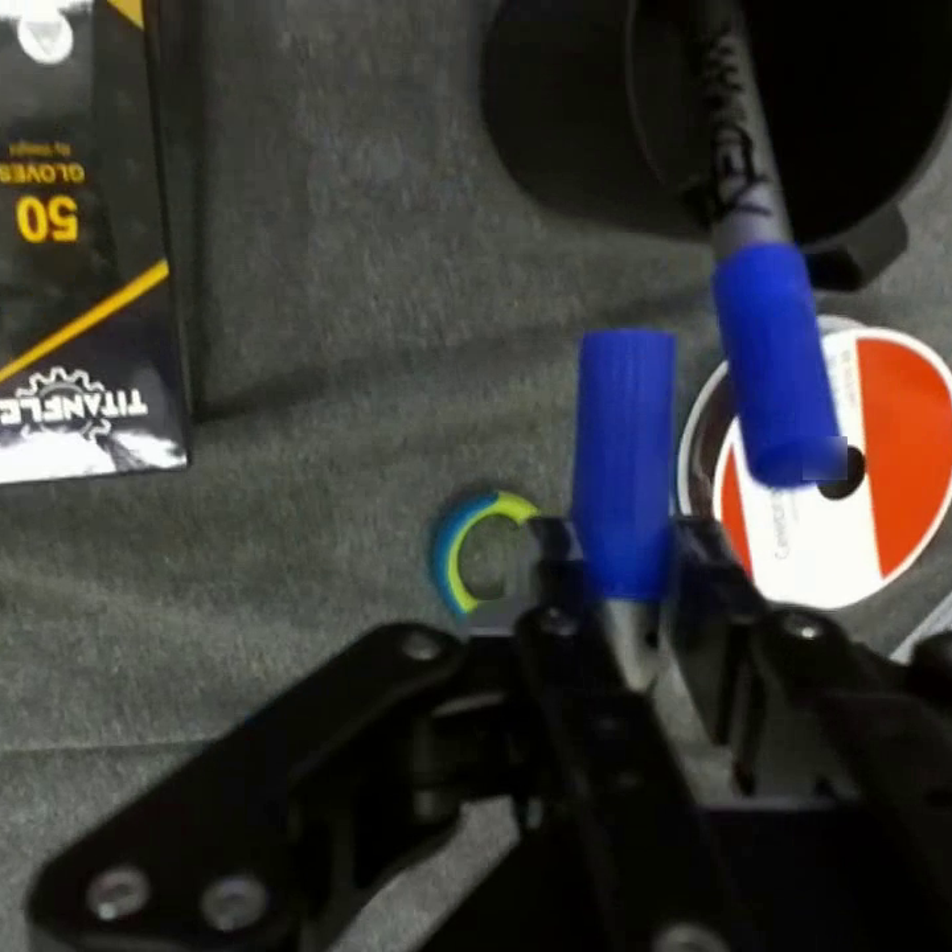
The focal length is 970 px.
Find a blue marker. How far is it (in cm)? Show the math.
Position in the image: (764, 295)
Opposite edges: (714, 250), (791, 234)
Apparent span = sqrt((791 - 714)^2 + (250 - 234)^2) = 79 px
True span ≈ 1.5 cm
Depth = focal length * true span / apparent span = 970 * 1.5 / 79 = 18.4 cm
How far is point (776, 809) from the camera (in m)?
0.096
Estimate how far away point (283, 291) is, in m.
0.284
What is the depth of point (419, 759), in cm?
11.7
